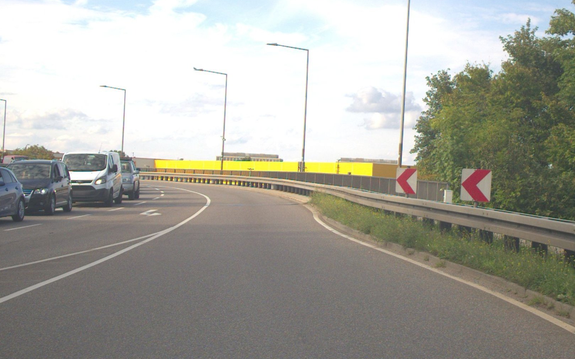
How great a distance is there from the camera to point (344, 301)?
13.4 m

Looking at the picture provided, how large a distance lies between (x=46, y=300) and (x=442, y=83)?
39111 mm

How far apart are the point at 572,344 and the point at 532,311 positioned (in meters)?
2.23

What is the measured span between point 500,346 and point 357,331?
1399mm

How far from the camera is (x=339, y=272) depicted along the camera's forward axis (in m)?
16.8

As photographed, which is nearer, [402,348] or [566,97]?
[402,348]

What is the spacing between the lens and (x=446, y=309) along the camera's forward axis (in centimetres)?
1277

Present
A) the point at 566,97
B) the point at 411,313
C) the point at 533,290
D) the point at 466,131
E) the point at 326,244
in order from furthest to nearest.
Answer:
the point at 566,97, the point at 466,131, the point at 326,244, the point at 533,290, the point at 411,313

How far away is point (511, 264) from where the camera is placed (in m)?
15.1

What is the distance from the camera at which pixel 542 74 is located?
45.9 meters

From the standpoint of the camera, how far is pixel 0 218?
2890 centimetres

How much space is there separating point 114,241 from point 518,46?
27793 mm

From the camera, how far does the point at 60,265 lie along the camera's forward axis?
17.6 meters

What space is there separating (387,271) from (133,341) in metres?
7.45

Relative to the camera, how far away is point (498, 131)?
34257 mm

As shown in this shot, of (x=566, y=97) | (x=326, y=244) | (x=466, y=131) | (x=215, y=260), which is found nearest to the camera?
(x=215, y=260)

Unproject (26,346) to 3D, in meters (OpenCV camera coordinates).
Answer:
(-2.12, 1.34, 9.92)

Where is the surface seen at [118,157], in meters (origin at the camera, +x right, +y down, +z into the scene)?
(-5.99, -0.79, 43.25)

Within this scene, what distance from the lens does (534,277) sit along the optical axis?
1373 cm

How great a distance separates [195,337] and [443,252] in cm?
882

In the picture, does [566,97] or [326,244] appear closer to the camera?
[326,244]

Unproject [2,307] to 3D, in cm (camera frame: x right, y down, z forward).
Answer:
(-293, 131, 1259)
